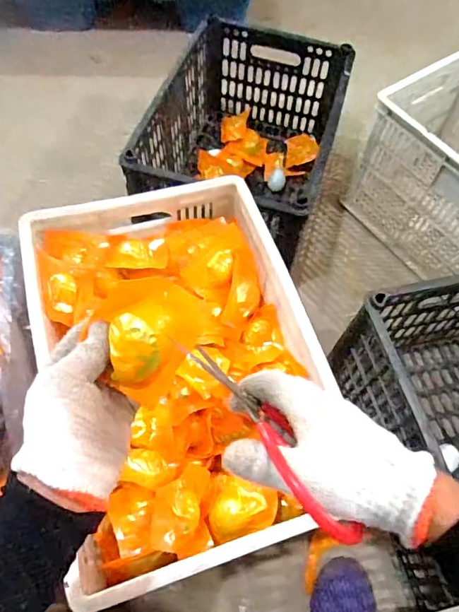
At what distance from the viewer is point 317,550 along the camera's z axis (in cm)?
67.2

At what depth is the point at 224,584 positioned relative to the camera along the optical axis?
644 millimetres

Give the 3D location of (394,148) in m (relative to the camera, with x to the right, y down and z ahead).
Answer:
(0.291, -0.278, 0.825)

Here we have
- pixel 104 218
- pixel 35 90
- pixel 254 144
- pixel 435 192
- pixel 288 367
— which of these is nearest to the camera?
pixel 288 367

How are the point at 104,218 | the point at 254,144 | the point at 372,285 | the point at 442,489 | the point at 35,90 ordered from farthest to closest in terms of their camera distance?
the point at 35,90, the point at 254,144, the point at 372,285, the point at 104,218, the point at 442,489

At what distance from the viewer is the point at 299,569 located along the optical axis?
0.665 metres

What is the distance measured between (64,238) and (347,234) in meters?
0.570

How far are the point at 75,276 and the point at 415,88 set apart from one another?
686 millimetres

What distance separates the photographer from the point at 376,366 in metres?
0.644

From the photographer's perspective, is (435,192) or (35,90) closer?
(435,192)

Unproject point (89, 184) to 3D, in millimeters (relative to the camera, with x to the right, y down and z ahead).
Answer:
(-297, -258, 991)

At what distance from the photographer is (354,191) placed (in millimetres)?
975

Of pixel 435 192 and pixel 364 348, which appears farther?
pixel 435 192

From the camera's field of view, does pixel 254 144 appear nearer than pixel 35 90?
Yes

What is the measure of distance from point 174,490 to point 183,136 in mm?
715

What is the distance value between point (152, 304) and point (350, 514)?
192 mm

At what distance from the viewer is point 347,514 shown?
290 millimetres

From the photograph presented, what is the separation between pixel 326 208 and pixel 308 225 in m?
0.059

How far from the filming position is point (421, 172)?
805 mm

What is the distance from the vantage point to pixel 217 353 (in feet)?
2.010

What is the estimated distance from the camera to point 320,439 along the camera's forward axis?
1.048 feet

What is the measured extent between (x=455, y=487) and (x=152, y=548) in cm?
31.5

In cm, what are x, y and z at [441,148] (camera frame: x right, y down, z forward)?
(33.8, -25.0, 74.5)
